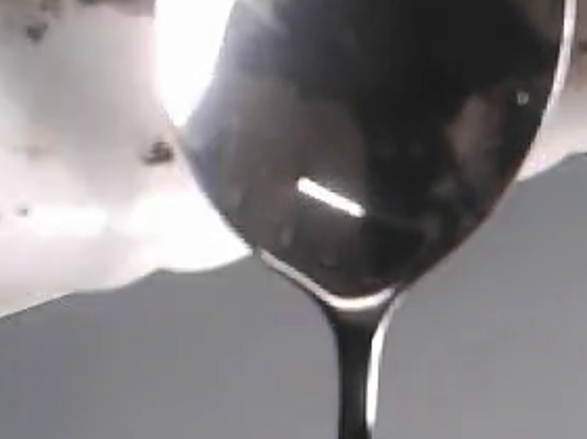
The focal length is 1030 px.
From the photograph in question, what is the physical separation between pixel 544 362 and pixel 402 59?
77.6cm

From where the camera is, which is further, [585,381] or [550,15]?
[585,381]

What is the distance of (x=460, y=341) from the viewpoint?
86.4 cm

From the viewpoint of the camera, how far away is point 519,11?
10.0cm

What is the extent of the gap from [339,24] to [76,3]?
1.03 inches

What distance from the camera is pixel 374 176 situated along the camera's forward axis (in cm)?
10.5

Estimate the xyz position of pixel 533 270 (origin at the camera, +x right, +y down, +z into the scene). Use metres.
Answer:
(0.200, 0.043, 0.847)

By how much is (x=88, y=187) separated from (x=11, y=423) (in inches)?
36.52

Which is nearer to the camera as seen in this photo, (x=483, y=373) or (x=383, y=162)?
(x=383, y=162)

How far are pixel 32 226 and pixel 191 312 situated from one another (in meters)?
0.843

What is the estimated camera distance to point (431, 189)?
10.6 cm

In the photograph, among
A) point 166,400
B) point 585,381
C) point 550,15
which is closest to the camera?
point 550,15

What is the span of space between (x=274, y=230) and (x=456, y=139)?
2.1 centimetres

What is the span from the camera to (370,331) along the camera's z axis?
0.363 ft

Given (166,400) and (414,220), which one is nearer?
(414,220)

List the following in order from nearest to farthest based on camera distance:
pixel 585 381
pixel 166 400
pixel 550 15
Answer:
pixel 550 15 < pixel 585 381 < pixel 166 400

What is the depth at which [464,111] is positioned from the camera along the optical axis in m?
0.103

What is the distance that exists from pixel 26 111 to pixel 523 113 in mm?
50

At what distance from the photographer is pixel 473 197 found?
0.106 metres

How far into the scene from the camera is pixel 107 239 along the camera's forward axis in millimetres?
115

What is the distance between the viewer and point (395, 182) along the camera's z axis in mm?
105

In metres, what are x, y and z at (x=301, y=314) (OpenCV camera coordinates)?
(0.007, 0.084, 0.909)

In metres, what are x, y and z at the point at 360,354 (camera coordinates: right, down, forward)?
(0.007, 0.015, 0.111)
